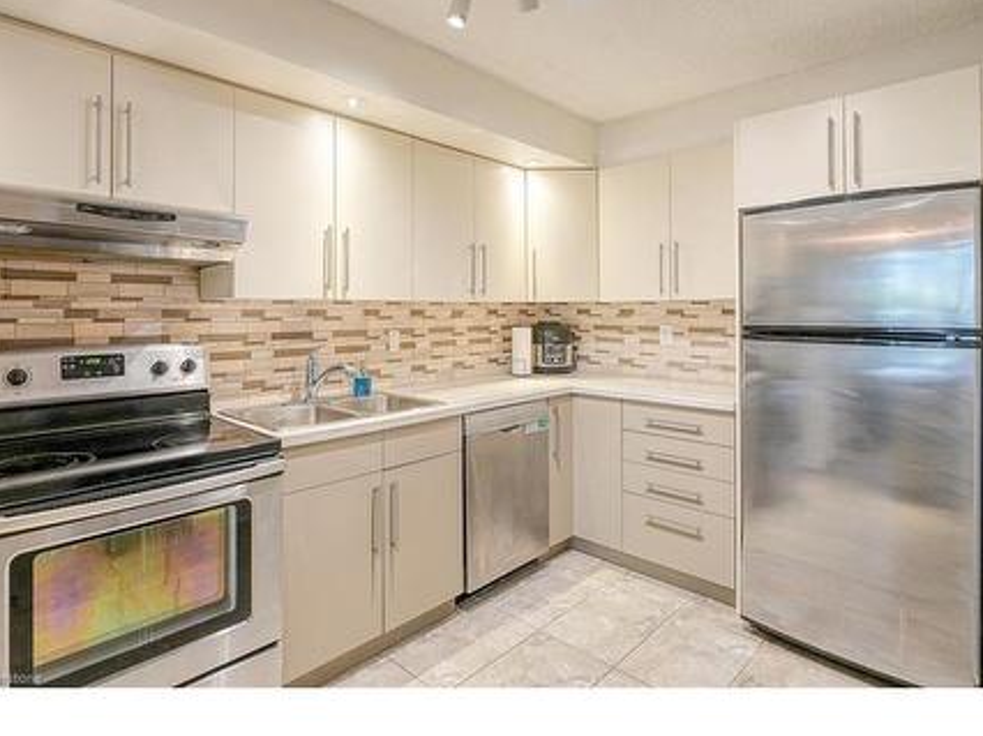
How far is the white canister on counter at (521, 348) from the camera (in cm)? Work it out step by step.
Opposite edges: (522, 326), (521, 376)
Physical size: about 30.3 cm
Size in pixels = sqrt((522 - 521)^2 + (376 - 326)^2) = 50 px
Focal length: about 570 px
Depth = focal length * physical size / size in pixels = 570 * 30.3 / 50 = 345.4 cm
